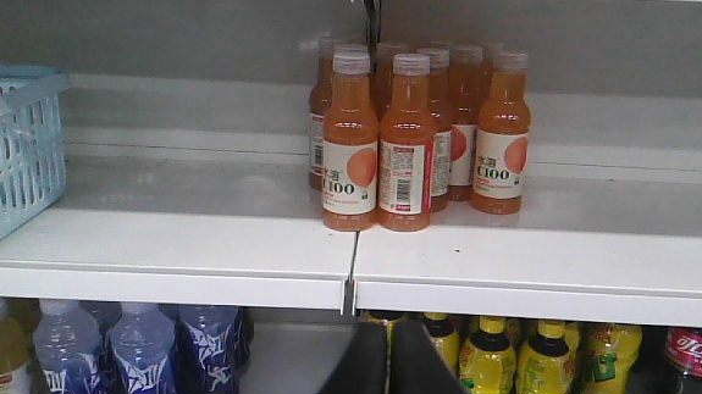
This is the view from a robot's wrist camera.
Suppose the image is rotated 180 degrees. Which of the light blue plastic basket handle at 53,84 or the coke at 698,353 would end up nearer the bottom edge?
The light blue plastic basket handle.
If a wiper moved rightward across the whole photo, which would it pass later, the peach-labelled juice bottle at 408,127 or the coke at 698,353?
The coke.
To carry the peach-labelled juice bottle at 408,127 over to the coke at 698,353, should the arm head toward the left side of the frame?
No.
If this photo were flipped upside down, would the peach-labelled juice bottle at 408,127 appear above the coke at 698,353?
No.
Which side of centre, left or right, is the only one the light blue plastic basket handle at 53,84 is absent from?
Right.
